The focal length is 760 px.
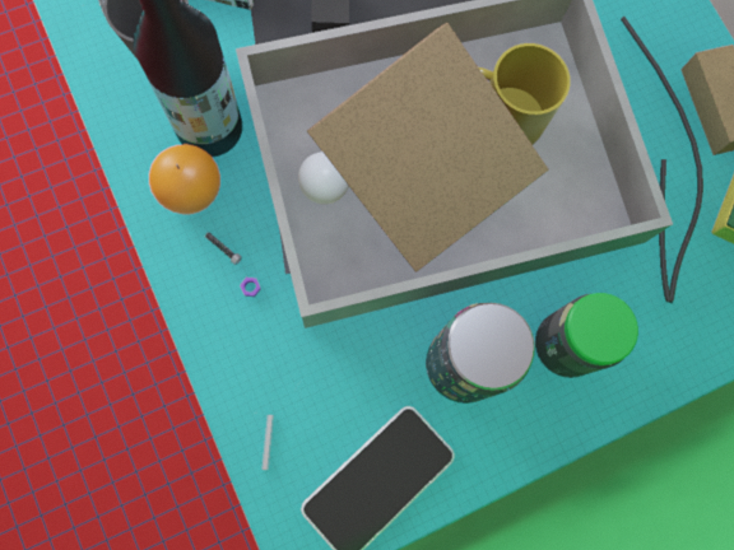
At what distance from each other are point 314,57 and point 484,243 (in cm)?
28.4

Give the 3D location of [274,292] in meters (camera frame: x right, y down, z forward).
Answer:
(-0.101, 0.019, 0.834)

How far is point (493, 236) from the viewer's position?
2.803 ft

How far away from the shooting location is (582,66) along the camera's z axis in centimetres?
88.8

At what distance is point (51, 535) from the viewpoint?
145.7 centimetres

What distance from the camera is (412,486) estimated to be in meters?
0.785

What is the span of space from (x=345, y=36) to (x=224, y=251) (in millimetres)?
269

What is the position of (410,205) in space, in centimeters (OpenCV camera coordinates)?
(4.4, -7.0, 76.2)

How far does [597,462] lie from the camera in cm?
93.0

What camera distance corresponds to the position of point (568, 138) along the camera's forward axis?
0.885m

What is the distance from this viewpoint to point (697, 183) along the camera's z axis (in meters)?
0.877

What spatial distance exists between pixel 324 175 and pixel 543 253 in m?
0.244

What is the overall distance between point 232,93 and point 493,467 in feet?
1.569

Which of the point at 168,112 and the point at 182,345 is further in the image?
the point at 182,345

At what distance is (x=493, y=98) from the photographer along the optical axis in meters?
0.748
